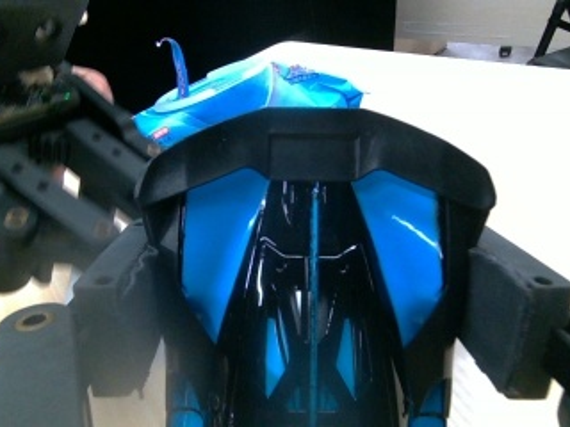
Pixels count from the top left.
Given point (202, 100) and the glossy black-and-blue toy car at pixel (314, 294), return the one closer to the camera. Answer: the glossy black-and-blue toy car at pixel (314, 294)
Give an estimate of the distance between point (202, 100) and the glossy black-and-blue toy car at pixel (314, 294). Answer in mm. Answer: 241 millimetres
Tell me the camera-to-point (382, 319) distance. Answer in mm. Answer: 78 millimetres
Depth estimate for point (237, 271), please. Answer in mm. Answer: 76 millimetres
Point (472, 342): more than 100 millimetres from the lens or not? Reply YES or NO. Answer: NO
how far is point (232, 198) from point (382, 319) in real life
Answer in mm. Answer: 38 millimetres
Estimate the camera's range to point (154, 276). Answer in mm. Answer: 77 millimetres
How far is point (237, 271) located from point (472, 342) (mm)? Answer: 50 millimetres
